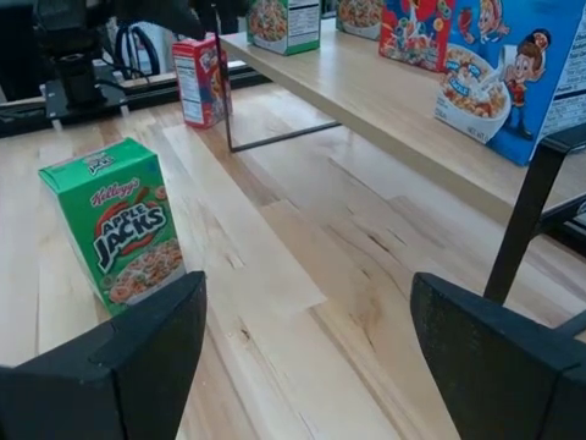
measured depth of the spot at pixel (88,122):
64 cm
distance camera to the spot at pixel (320,67):
34 cm
depth to the spot at pixel (86,253):
27 cm
greater camera distance (the spot at pixel (254,234), the spot at pixel (249,391)):
the spot at pixel (254,234)
camera-to-spot at pixel (580,350) distance:
7 cm
distance from camera to the spot at pixel (34,257):
37 cm
